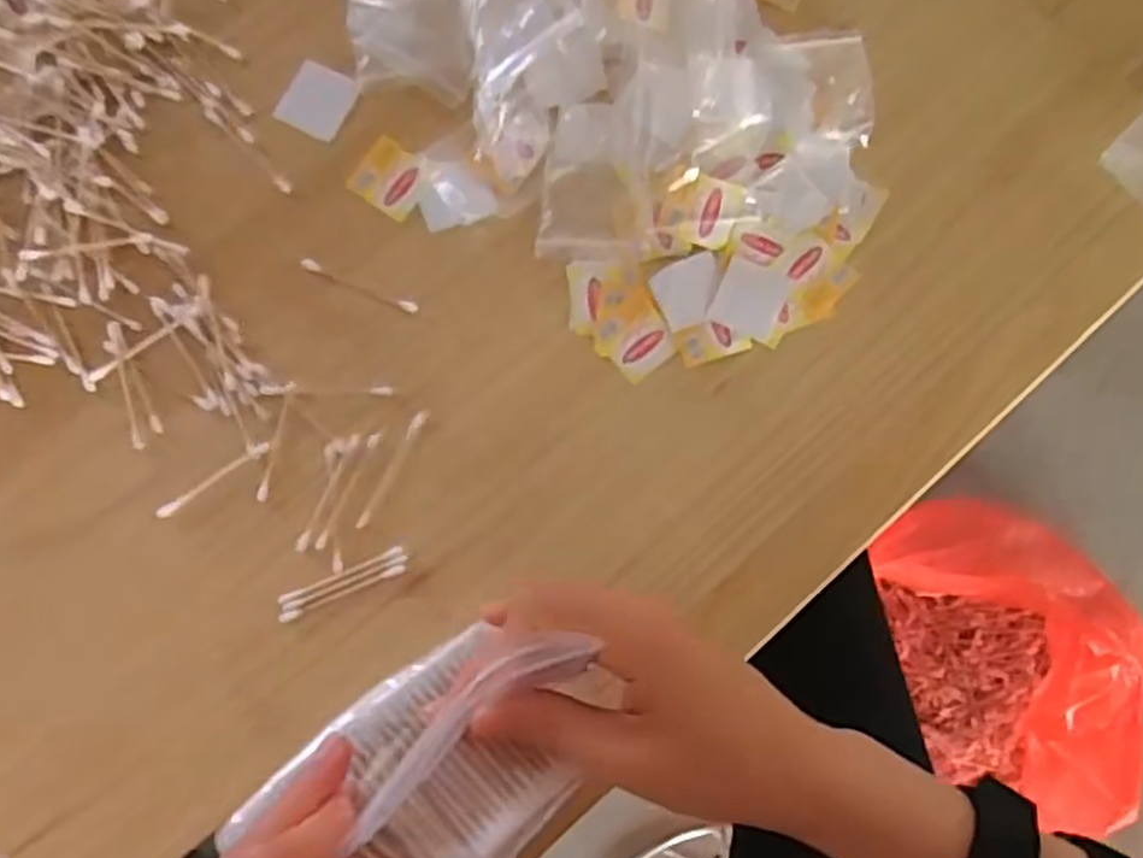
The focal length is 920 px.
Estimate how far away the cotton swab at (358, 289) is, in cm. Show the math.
Edge pixels: (298, 262), (419, 312)
Actual span ≈ 7.7 cm
Apparent span = √((419 − 298)² + (312 − 262)²) = 131 px
Distance from the camera = focal length × actual span ÷ apparent span = 920 × 7.7 ÷ 131 = 54.1 cm
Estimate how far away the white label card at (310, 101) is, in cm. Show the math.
Edge pixels: (334, 69), (300, 133)
Actual span ≈ 4.3 cm
Apparent span = √((334 − 300)² + (133 − 69)²) = 72 px
Distance from the camera = focal length × actual span ÷ apparent span = 920 × 4.3 ÷ 72 = 54.9 cm
